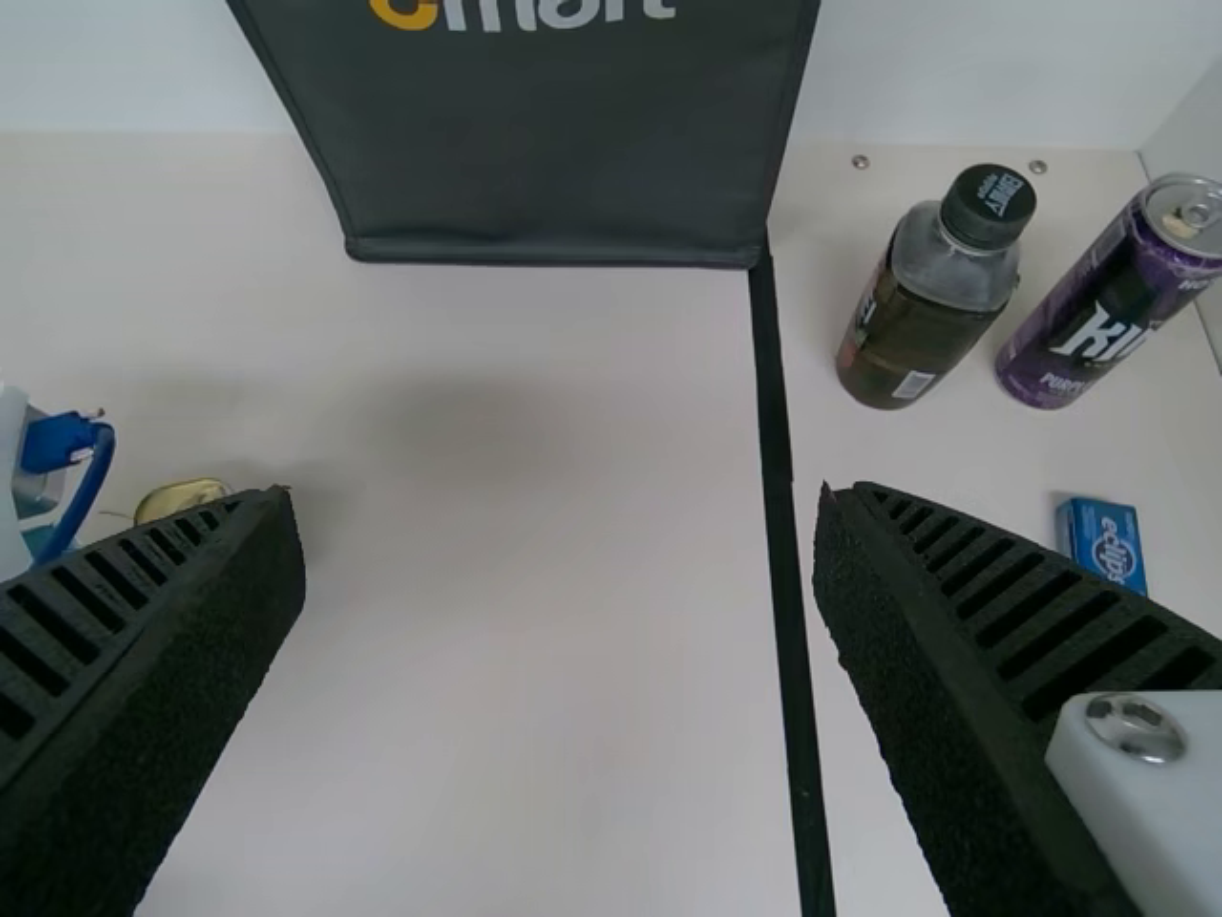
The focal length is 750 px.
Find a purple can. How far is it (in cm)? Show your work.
Pixel: (1117, 289)
Edges: (1083, 252), (1151, 331)
Size in pixels = sqrt((1151 - 1083)^2 + (331 - 252)^2) = 104 px
Real size: about 5.7 cm
Distance = focal length * real size / size in pixels = 750 * 5.7 / 104 = 41.1 cm
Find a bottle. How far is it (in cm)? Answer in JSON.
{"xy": [925, 297], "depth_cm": 39.0}
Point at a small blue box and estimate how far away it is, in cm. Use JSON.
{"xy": [1104, 541], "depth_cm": 43.7}
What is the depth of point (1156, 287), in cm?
38.4
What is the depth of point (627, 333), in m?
0.518
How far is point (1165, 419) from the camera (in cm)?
49.5
